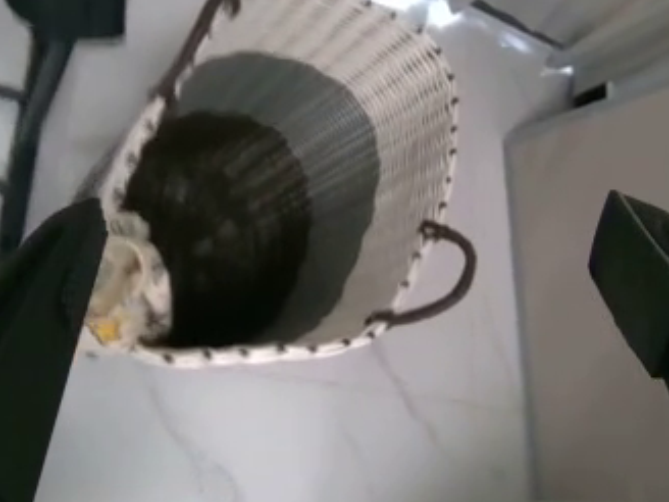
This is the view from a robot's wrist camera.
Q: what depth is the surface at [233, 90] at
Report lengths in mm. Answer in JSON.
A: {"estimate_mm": 873}
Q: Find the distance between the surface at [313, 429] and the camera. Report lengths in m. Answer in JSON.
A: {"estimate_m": 1.076}
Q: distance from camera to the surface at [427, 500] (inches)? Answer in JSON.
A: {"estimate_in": 45.9}
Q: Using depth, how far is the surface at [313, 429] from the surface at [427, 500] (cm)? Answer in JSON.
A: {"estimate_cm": 26.0}
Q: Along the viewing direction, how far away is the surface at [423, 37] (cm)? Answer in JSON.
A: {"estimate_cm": 79.3}
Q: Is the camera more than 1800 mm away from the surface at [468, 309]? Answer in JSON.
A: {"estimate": false}
